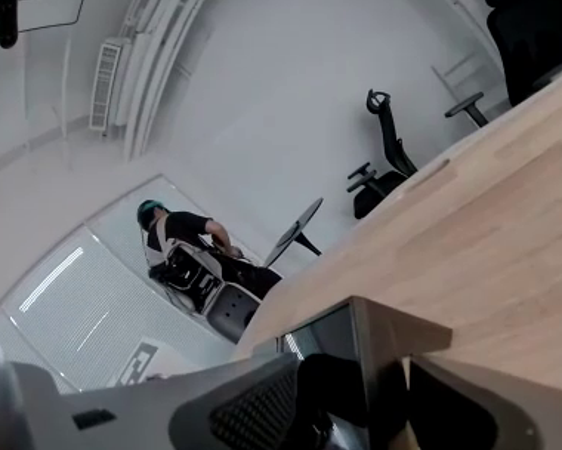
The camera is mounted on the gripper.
The distance between the camera and the point at column 357, row 170 comes out to 1.9 m.
The distance between the camera and the point at column 371, row 126 comes out to 1.7 m.
The distance between the camera and the point at column 497, row 76 comes out to 1.0 m.
The distance between the camera and the point at column 379, row 42 comes out to 1.4 m.
The distance between the camera and the point at column 403, row 102 comes out to 1.5 m.
The distance between the camera and the point at column 408, row 168 comes out to 1.4 m.
The camera sees the point at column 179, row 79 at a depth of 2.3 m.
The straight-line distance between the point at column 179, row 79 and the point at column 403, row 102 is 2.3 m.
